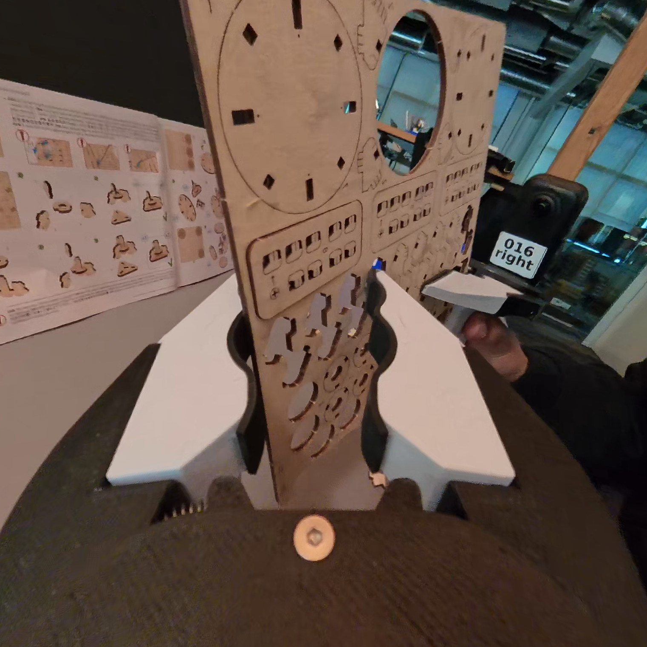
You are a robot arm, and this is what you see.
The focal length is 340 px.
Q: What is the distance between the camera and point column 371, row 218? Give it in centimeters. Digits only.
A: 13.2
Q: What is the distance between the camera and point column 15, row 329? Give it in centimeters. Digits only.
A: 23.9
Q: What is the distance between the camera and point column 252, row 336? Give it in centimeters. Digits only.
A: 10.3
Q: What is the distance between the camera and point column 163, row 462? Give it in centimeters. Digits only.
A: 6.5
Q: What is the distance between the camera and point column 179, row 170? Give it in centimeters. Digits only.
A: 34.8
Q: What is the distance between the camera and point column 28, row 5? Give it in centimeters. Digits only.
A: 22.3
